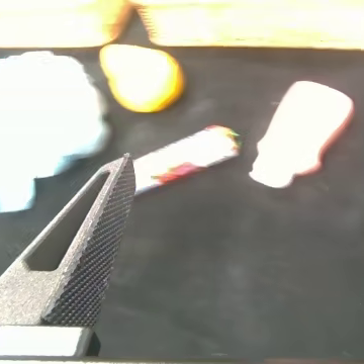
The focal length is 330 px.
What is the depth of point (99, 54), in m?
0.488
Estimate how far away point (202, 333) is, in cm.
26.3
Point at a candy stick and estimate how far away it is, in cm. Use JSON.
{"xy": [186, 160], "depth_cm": 34.1}
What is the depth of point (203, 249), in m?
0.299
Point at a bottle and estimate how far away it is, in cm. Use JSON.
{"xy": [305, 131], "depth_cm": 31.1}
